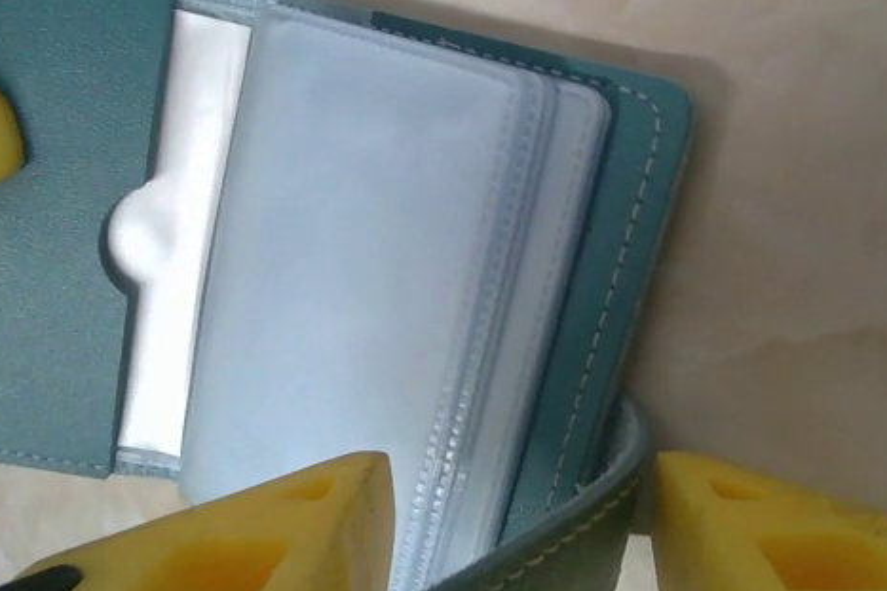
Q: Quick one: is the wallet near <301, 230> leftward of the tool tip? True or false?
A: true
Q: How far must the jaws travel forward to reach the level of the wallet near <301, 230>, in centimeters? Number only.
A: 4
